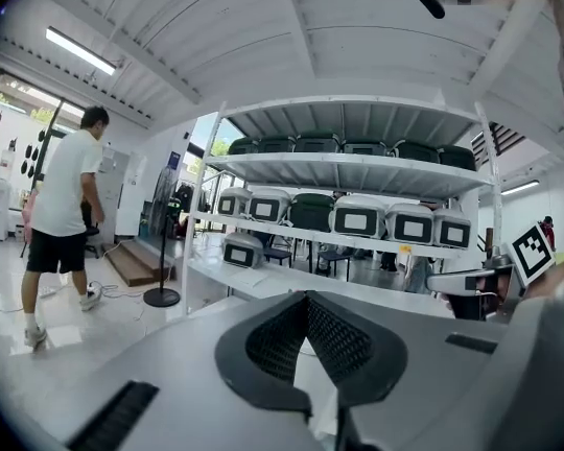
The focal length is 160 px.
1. Which one is deeper in the image, the point at (393, 166) or the point at (298, 209)? Answer in a sentence.
The point at (298, 209) is further.
2. I want the depth gap: how far behind the point at (272, 118) is the point at (244, 171), in centimetres? Tell me briefly.
Something like 21.5 cm.
3. Give me the direct distance from the point at (245, 76) to the point at (298, 209). [centimetres] Answer in a sentence.
I get 215.8 cm.
4. Can you tell how far the point at (245, 76) is from the camera, in centimetres? Answer in a sentence.
The camera is 166.0 cm from the point at (245, 76).
5. For my depth test, please say which of the point at (379, 298) and the point at (200, 287) is the farther object. Answer in a sentence.
The point at (200, 287) is the more distant one.
6. How far do you reckon the point at (200, 287) is from the point at (244, 171), in centimetres? Answer in a sentence.
The distance is about 166.3 cm.
